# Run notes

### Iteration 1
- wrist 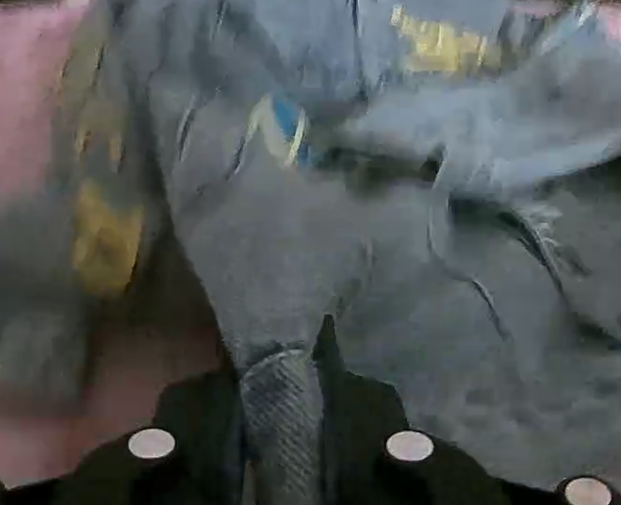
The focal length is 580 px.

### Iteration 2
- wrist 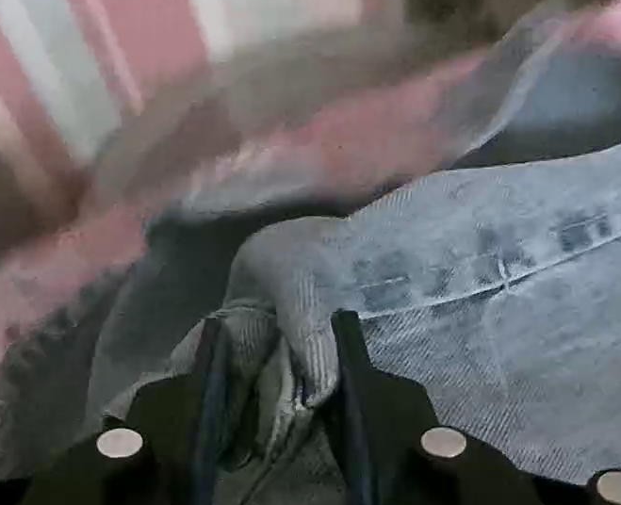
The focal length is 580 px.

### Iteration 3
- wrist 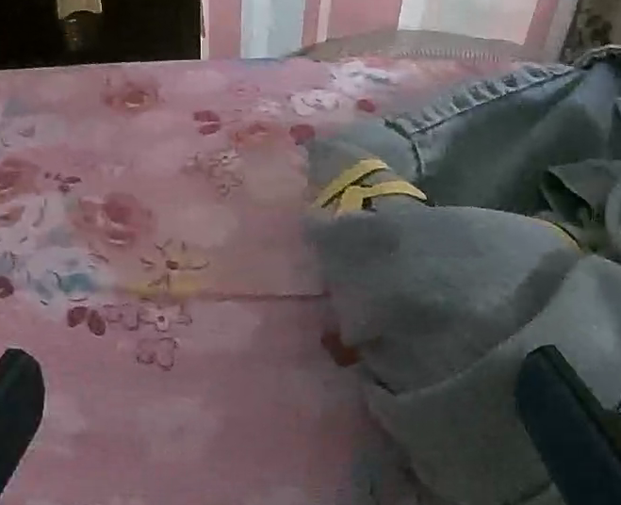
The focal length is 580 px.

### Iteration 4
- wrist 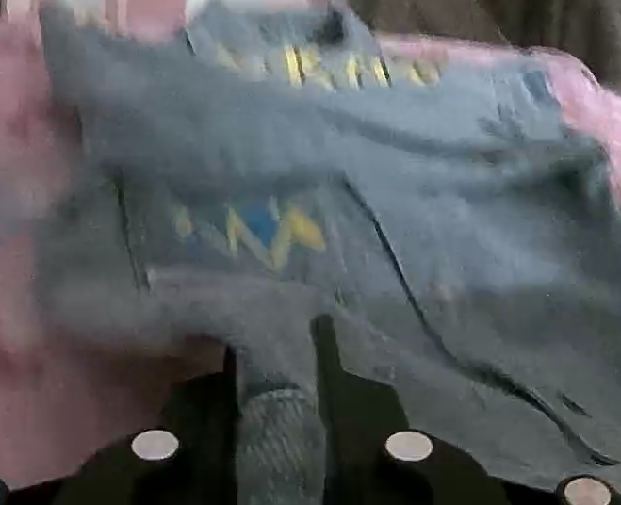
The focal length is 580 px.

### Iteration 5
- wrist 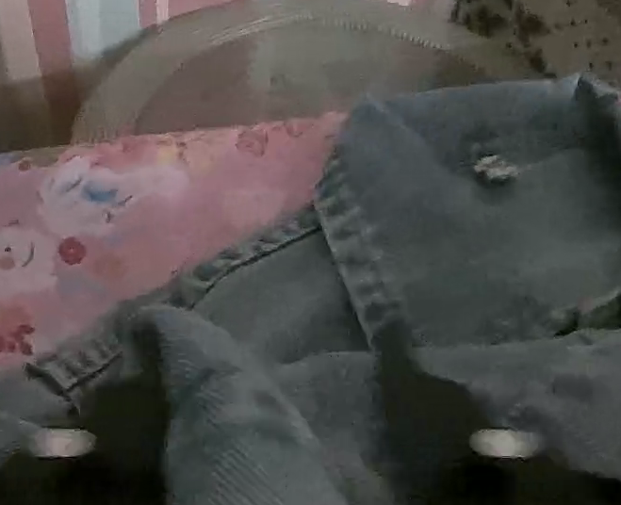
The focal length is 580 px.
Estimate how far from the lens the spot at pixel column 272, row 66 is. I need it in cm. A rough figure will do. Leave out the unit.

69

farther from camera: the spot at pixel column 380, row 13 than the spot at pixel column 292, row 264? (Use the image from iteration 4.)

yes

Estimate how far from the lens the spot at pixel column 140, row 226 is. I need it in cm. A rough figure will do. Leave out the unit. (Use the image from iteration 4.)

28

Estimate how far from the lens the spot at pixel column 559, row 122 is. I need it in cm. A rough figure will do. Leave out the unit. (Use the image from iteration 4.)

47

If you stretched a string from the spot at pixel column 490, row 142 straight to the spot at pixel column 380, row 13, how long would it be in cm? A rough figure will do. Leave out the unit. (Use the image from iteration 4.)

70

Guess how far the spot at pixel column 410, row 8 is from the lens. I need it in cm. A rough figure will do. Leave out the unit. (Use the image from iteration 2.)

86

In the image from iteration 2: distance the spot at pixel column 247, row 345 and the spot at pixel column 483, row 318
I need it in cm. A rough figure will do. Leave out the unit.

7

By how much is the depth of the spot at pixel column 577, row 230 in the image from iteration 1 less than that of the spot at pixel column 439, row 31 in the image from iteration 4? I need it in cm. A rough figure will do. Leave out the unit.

58

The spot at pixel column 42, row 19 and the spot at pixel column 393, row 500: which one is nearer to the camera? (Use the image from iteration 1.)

spot at pixel column 393, row 500

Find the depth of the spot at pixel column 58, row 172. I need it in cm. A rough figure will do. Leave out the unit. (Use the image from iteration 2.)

78

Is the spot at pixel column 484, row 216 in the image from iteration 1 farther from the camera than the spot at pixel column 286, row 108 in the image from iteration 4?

no

